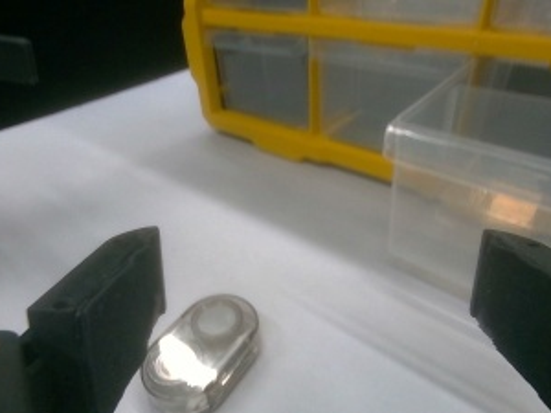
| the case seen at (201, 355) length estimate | 6.2 centimetres. |
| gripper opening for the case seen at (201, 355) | 4.2 centimetres. |
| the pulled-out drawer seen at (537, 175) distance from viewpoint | 13.7 centimetres. |
